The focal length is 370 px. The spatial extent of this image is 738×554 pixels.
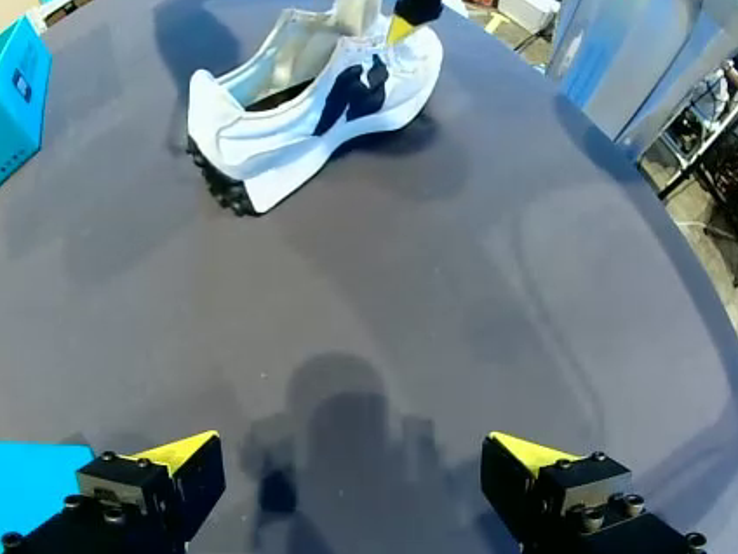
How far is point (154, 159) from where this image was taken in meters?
0.321

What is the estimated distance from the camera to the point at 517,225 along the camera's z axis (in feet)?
1.014

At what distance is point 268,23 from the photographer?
0.426m

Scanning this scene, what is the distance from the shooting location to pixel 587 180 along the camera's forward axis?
33.9 cm

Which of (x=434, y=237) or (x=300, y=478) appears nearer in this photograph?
(x=300, y=478)

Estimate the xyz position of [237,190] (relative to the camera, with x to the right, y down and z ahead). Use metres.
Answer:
(-0.109, -0.073, 0.288)

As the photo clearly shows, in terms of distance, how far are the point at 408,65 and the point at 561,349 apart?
0.289 meters

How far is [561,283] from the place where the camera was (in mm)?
290

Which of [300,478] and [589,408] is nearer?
[300,478]

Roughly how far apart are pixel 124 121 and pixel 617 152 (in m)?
0.602

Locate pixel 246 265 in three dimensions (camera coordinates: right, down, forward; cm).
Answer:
(-9.7, -1.0, 28.1)

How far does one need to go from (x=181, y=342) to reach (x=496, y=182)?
0.308 metres

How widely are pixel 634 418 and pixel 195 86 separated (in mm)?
437

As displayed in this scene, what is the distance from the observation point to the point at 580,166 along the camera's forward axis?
34.6cm

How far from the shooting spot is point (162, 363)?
246 mm

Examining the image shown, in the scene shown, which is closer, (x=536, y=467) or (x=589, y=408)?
(x=536, y=467)

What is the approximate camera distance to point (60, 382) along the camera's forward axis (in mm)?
230

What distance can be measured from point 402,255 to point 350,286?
4.9cm

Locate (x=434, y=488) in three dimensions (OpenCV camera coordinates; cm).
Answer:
(4.7, 14.7, 22.5)

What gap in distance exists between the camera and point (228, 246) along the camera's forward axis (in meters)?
0.286

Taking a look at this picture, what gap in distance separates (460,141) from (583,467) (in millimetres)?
332
